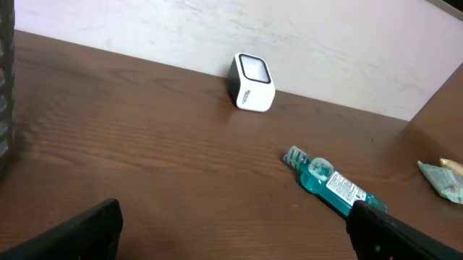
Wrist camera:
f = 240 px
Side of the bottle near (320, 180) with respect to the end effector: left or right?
right
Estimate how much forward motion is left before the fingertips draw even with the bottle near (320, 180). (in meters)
0.215
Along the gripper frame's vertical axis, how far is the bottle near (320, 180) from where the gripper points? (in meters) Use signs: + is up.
-0.151
